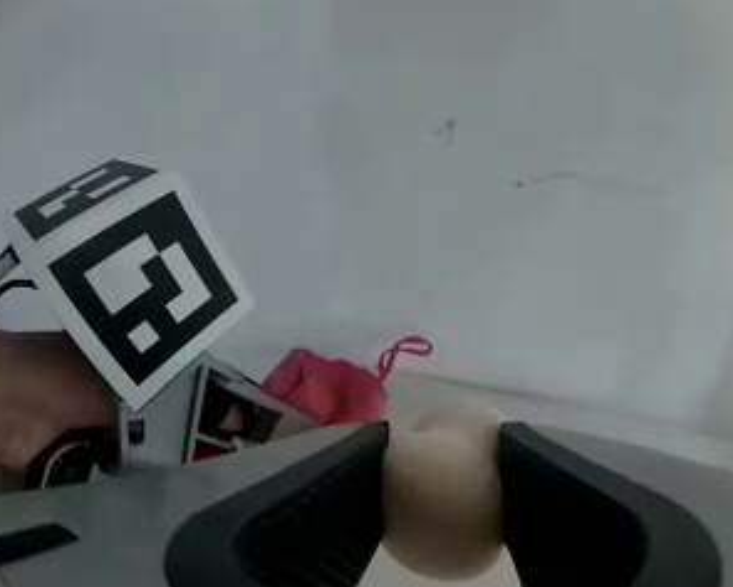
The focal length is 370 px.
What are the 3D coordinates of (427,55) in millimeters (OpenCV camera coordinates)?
(38, -171, 235)

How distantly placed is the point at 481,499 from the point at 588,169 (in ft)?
0.72

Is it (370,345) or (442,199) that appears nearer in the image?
(442,199)

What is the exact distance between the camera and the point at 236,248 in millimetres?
378

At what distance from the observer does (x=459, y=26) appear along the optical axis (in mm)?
217

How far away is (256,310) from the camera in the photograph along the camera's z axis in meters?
0.39

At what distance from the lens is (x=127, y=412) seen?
0.13m

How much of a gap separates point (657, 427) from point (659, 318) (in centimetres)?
9.6

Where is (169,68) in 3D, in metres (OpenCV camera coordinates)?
(-0.221, -0.228, 0.349)

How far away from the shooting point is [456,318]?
0.30 metres

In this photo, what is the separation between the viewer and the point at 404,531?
0.325ft

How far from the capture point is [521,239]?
25.1 centimetres

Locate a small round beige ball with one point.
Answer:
(444, 491)

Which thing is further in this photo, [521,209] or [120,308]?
[521,209]

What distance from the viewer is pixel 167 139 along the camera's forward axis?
0.38 metres

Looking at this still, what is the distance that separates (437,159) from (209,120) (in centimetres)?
23.6

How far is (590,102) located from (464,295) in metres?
0.17

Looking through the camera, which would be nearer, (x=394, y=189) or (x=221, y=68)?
(x=394, y=189)
